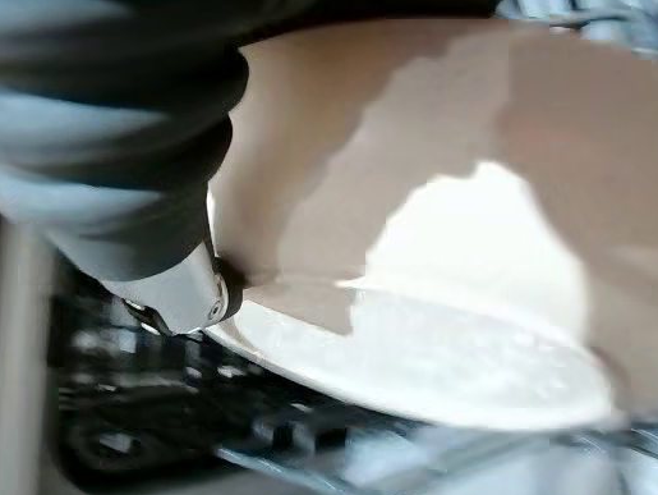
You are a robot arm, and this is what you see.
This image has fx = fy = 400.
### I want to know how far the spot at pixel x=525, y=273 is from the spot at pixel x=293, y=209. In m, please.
Around 0.065 m

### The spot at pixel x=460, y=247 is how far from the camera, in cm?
Around 11.4 cm

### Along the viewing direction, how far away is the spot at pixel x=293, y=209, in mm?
Around 119 mm

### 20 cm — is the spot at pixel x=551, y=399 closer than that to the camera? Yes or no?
Yes

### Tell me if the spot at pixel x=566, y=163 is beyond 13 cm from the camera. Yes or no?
No

